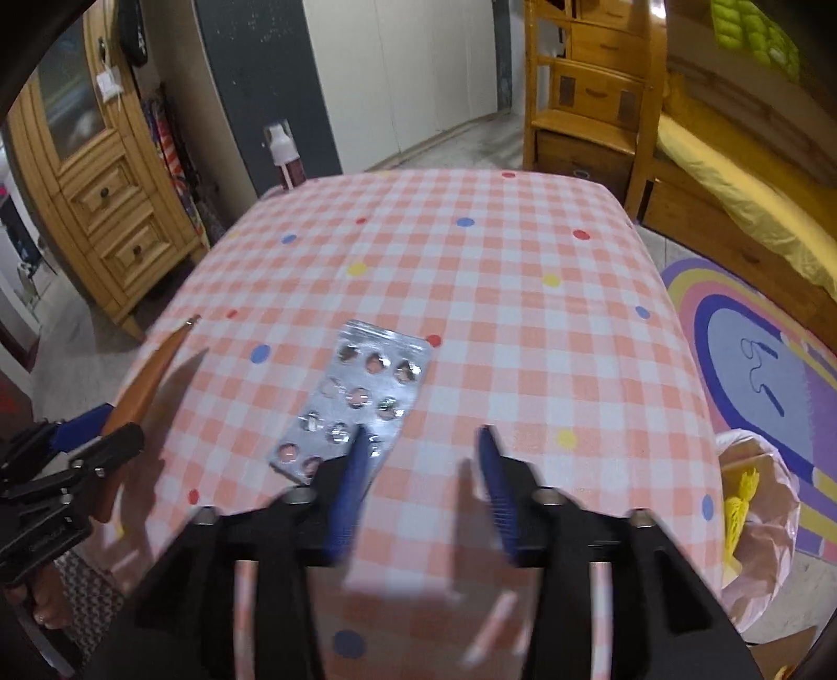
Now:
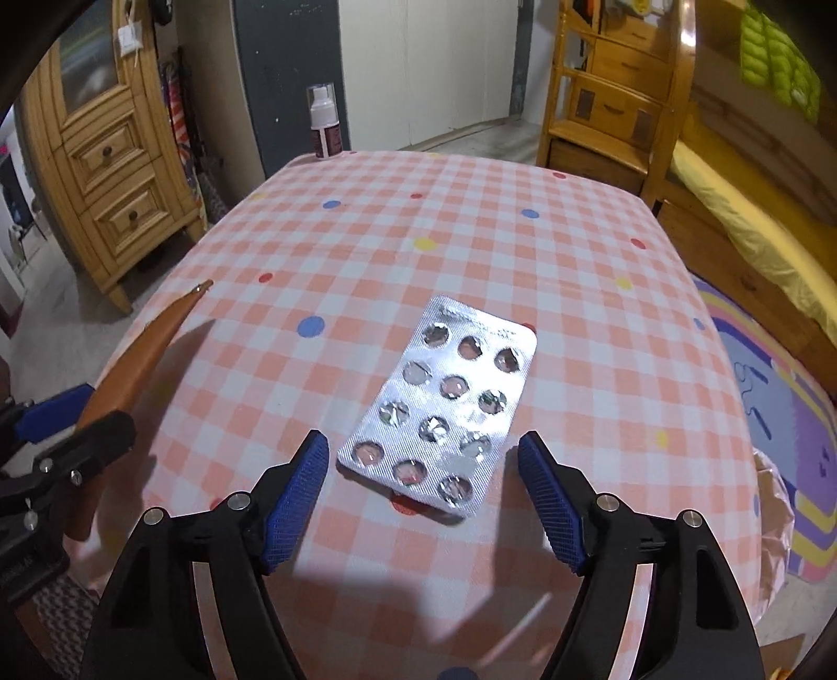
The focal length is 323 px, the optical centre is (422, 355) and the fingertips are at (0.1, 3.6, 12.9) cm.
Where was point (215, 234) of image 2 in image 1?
[198, 275]
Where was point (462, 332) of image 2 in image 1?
[370, 350]
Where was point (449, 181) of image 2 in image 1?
[394, 200]
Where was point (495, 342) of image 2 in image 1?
[397, 356]
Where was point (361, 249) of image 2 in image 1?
[305, 281]
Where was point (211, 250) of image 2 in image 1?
[193, 291]
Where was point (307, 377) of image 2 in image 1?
[254, 395]
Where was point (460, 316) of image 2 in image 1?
[369, 335]
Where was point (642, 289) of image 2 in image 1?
[573, 283]
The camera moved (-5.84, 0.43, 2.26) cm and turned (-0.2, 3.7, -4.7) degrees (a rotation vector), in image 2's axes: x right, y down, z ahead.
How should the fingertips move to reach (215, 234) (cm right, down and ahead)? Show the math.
Match in image 1: (198, 275)
Lens distortion: too large to triangulate
Depth by eye: about 22.7 cm
Right of the camera: about -18.2 cm
Down from the camera: about -10.7 cm
From the fingertips = (right, down, depth) - fingertips = (-18.2, -10.7, 22.7) - (0.1, 3.6, 12.9) = (-18.3, -14.3, 9.8) cm
Would closing now pinch that exact spot? no
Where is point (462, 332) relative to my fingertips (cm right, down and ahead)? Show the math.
Match in image 1: (370, 350)
Lens distortion: small
With the camera's turn undone = (370, 350) rotated by (0.2, -3.7, 4.7) degrees = (349, 344)
Shift in x = 349 - 462 = -113 px
Pixels from centre = 349 - 422 = -73 px
Depth = (focal length * move right - pixels from centre * move ahead) / shift = (323 * (-5.84) - (-73) * 2.26) / (-113) = (-1886.32 - (-164.98)) / (-113) = -1721.34 / (-113) = 15.2 cm
Right of the camera = (x - centre x) * depth / focal length = (462 - 422) * 15.2 / 323 = 1.9 cm
Down from the camera = (y - centre y) * depth / focal length = (332 - 355) * 15.2 / 323 = -1.1 cm
From the fingertips = (right, down, depth) - fingertips = (1.9, -1.1, 15.2) - (0.1, 3.6, 12.9) = (1.8, -4.7, 2.3) cm
Would closing now pinch that exact spot? no
